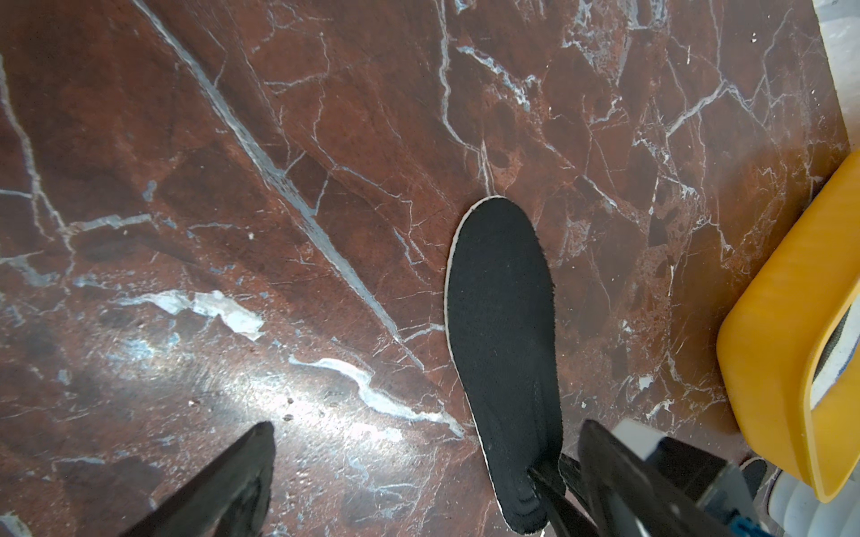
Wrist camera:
1. The mid-floor black insole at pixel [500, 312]: nearer than 20 cm to the end effector's fingertips?
yes
